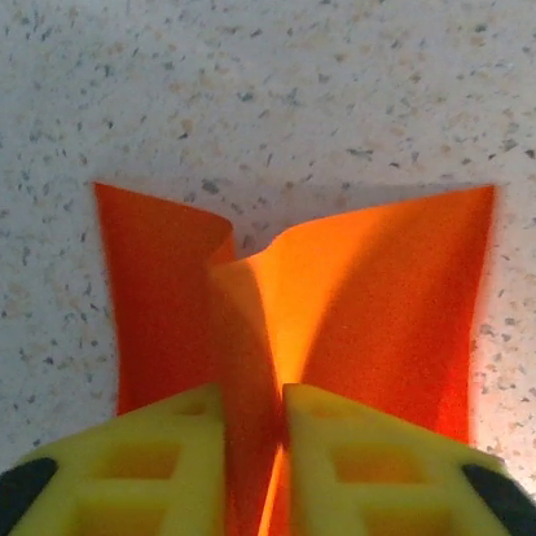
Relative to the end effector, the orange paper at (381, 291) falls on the right.
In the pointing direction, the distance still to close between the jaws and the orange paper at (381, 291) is 3.6cm.
